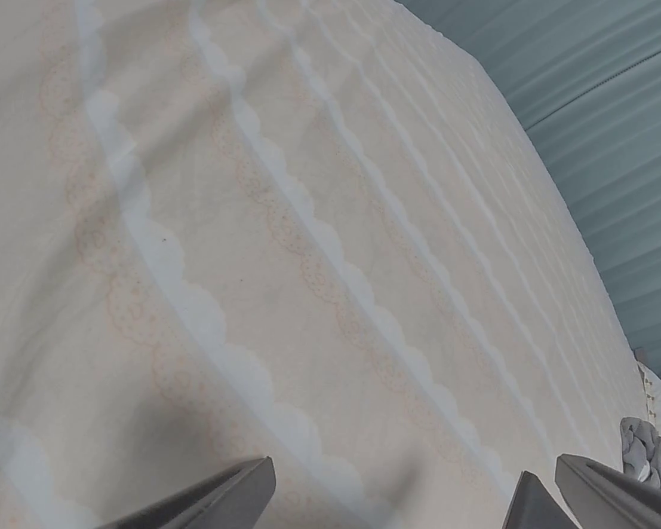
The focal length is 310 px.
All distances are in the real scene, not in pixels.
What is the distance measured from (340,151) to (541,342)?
27.7 cm

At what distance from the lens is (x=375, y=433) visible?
0.13 m

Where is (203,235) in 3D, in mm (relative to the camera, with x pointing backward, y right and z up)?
(-131, -53, 13)

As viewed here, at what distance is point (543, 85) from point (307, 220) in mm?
1508

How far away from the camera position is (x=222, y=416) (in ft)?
0.33

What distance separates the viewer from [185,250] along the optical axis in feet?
0.41

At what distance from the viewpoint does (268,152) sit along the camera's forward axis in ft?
0.56

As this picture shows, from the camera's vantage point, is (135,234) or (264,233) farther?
(264,233)

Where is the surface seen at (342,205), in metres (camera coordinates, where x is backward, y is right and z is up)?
(-0.186, 0.006, 0.035)

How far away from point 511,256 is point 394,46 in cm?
33.4

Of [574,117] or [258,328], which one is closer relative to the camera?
[258,328]

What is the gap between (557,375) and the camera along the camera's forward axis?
0.876 feet

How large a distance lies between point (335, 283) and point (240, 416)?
7.8 centimetres

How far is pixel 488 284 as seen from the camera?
9.82 inches

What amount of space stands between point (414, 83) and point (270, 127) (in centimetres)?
27.1

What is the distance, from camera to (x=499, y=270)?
276 millimetres

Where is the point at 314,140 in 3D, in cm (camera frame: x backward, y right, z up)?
(-19.7, -1.2, 7.8)

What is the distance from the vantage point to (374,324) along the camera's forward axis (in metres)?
0.16

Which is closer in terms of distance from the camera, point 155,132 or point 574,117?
point 155,132

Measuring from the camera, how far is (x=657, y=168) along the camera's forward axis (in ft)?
2.72

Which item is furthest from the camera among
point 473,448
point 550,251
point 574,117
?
point 574,117

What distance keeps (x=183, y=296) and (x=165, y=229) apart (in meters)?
0.03

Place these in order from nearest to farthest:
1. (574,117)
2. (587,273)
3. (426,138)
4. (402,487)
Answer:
(402,487) → (426,138) → (587,273) → (574,117)
